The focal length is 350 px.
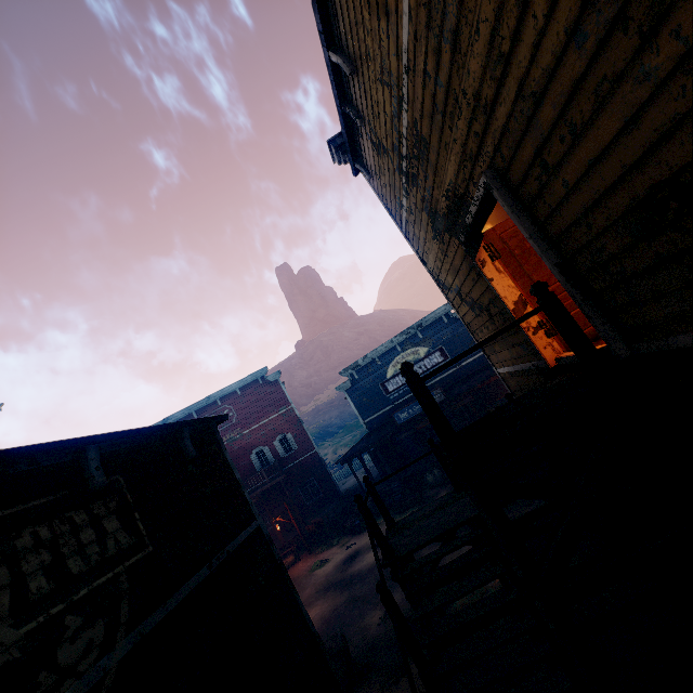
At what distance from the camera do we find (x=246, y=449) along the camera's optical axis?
1062 inches

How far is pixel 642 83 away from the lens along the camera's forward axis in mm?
1937

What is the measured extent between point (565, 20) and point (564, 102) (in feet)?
1.53

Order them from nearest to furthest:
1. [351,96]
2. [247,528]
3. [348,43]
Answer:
[348,43]
[247,528]
[351,96]

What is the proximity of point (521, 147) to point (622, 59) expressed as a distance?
1.18 m

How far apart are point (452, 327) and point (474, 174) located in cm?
1943

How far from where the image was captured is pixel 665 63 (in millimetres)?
1785

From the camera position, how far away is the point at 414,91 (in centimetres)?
430

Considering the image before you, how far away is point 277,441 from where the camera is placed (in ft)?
89.9

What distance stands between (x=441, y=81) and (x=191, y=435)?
625 centimetres

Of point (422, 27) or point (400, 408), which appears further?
point (400, 408)

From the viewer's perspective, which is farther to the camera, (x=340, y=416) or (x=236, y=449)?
(x=340, y=416)

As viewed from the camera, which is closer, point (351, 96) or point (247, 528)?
point (247, 528)

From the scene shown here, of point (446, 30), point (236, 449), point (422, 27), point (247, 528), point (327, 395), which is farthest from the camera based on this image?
point (327, 395)

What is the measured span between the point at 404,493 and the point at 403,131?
65.9 ft

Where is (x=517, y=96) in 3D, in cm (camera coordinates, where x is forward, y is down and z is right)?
(283, -204, 139)

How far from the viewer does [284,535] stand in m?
25.2

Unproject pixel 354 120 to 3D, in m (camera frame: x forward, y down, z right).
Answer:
(7.17, -4.67, 0.17)

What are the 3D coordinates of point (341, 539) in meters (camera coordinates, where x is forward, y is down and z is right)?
(20.00, 11.16, -0.28)

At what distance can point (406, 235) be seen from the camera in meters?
8.59

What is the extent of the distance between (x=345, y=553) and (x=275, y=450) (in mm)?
11240

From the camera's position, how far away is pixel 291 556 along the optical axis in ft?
69.1

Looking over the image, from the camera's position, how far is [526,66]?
101 inches
